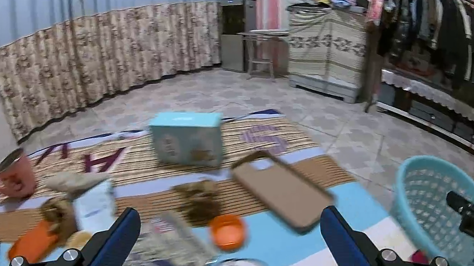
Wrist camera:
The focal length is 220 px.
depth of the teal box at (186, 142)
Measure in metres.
0.320 m
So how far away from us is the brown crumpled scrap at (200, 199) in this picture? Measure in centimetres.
23.4 cm
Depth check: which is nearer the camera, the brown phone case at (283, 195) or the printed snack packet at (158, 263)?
the printed snack packet
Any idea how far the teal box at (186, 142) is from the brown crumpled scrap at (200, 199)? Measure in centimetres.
11.1 cm
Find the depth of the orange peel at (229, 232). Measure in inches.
8.9 in
